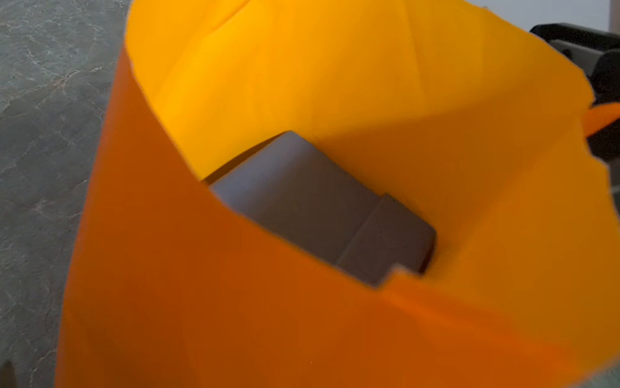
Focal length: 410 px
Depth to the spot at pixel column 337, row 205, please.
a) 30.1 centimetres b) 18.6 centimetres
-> b) 18.6 centimetres
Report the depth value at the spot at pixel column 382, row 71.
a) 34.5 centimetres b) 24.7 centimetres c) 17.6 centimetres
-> c) 17.6 centimetres
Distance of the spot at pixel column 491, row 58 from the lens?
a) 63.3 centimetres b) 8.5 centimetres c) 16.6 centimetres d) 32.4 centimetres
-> c) 16.6 centimetres
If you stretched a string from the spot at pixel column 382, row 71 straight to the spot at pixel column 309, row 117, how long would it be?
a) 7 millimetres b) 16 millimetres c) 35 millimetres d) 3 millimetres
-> c) 35 millimetres
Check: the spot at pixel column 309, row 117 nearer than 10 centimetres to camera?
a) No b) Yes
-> a) No
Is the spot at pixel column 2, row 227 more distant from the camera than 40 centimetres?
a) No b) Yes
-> a) No
